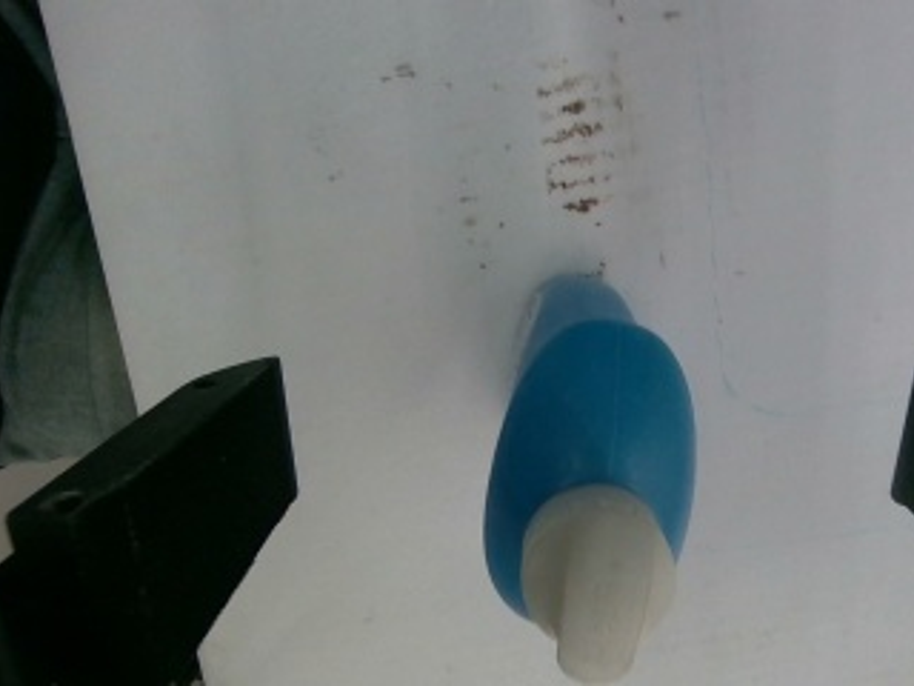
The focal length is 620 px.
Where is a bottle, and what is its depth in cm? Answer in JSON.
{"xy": [589, 487], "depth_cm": 14.1}
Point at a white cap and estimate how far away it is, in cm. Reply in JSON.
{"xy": [598, 570], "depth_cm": 12.6}
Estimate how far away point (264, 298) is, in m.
0.306
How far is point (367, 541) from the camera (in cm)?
33.1
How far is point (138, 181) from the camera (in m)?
0.296
